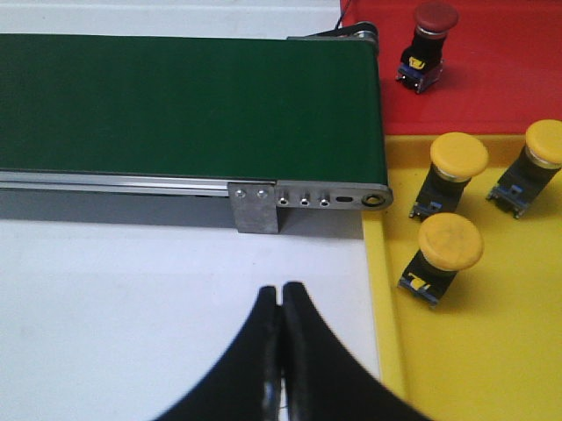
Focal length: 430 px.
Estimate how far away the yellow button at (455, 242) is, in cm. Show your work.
True span ~ 3.6 cm
Edges: (419, 242), (482, 242)
Apparent span = 482 - 419 = 63 px
Depth = focal length * true span / apparent span = 430 * 3.6 / 63 = 24.6 cm
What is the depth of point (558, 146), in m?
0.297
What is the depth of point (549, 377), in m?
0.286
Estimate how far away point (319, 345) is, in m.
0.082
